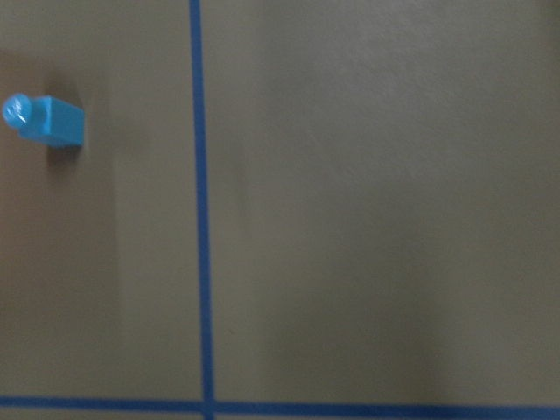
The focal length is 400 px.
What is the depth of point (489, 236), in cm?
26.8
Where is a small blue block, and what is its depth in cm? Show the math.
Position in the image: (45, 120)
Opposite edges: (41, 141), (45, 96)
Size in pixels = √((45 - 41)² + (141 - 96)²) = 45 px
Actual size ≈ 3.7 cm
Distance = focal length · actual size / size in pixels = 400 · 3.7 / 45 = 32.9 cm
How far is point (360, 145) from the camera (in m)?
0.294
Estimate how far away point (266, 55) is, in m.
0.317
